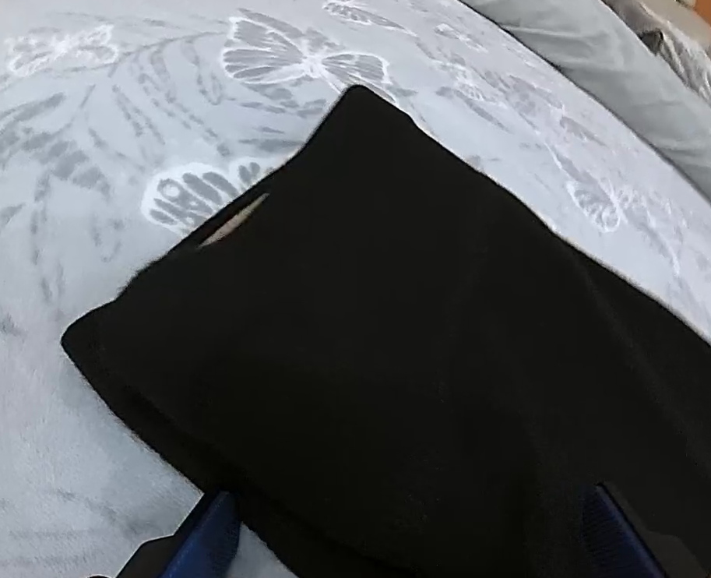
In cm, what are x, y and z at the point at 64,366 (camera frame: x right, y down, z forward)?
(-7.2, 1.6, 10.2)

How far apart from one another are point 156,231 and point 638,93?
82.4 centimetres

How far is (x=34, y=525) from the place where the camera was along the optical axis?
0.077 metres

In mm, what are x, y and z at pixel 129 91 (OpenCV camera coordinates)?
(-98, -87, 179)

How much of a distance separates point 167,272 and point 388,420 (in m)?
0.070

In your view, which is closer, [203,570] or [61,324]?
[203,570]

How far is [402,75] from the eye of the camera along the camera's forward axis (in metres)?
0.313

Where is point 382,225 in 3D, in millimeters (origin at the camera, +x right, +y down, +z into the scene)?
(9, -20, 154)

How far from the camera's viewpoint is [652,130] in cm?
67.9

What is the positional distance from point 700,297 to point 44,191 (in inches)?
16.81

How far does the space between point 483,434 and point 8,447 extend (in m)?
0.123

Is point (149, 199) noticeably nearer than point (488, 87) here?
Yes

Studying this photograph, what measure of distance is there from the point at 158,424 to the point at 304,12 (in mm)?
335

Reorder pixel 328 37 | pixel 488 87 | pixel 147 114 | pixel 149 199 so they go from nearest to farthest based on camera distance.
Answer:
1. pixel 149 199
2. pixel 147 114
3. pixel 328 37
4. pixel 488 87

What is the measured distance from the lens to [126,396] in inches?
4.00

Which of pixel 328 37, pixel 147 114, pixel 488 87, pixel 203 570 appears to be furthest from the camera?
pixel 488 87

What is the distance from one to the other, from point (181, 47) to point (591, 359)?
0.244 meters

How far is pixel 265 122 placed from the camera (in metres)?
0.200

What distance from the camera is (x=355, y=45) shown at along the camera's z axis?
12.54 inches

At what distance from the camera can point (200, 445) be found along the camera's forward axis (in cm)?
10.1

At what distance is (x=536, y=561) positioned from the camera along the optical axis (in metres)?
0.106

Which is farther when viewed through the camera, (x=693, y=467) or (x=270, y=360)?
(x=693, y=467)

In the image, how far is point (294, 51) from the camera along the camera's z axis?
268 millimetres
